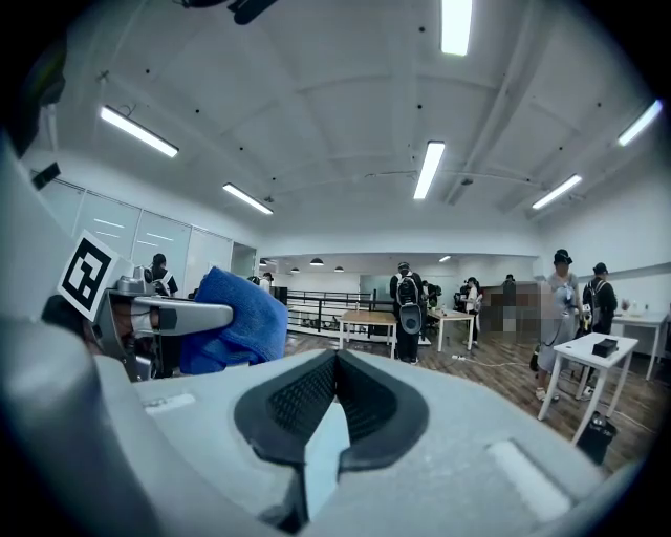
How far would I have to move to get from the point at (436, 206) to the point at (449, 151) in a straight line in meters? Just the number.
1.57
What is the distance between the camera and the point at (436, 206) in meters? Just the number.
3.39
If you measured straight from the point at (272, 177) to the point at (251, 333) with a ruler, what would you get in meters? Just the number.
3.98
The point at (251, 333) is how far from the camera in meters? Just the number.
0.18
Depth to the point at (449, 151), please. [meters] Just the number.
1.99
